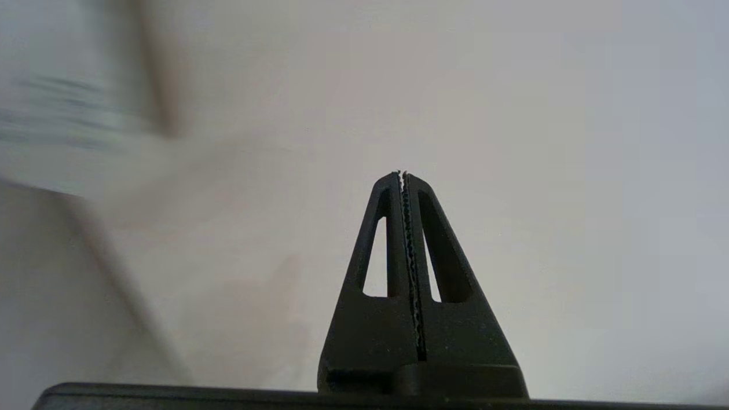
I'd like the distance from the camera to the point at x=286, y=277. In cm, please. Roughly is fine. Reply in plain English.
From where the picture was taken, the point at x=286, y=277 is about 35 centimetres away.
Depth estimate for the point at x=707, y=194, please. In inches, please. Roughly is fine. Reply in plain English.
Relative to the camera, the point at x=707, y=194 sits at a depth of 10 inches.
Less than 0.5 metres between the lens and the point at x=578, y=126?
Yes.
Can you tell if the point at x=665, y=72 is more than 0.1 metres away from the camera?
Yes.
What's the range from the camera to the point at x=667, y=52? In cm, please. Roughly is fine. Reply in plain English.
Measured from the camera, the point at x=667, y=52 is 19 centimetres away.
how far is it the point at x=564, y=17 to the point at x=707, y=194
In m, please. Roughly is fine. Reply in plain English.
The point at x=707, y=194 lies at a distance from the point at x=564, y=17 of about 0.19 metres.
